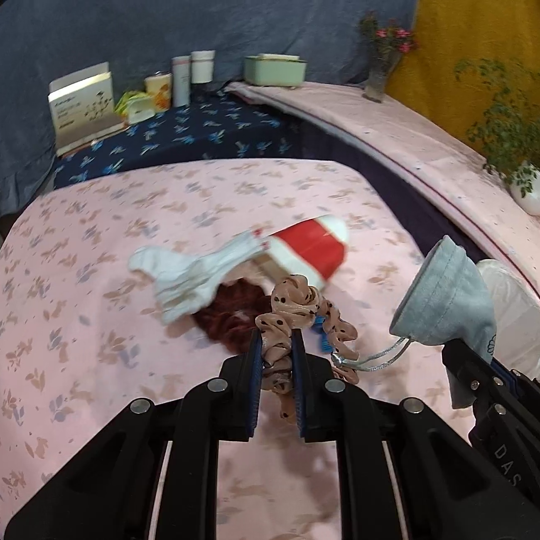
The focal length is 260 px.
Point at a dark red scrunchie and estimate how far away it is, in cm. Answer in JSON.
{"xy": [234, 316], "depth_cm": 20.7}
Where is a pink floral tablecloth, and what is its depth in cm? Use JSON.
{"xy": [67, 290], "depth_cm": 22.3}
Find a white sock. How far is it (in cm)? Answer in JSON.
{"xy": [187, 283], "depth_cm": 21.0}
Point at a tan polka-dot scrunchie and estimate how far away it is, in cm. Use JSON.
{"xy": [300, 307], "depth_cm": 13.2}
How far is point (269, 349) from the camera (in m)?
0.114
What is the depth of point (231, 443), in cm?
16.4
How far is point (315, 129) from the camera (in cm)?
70.9
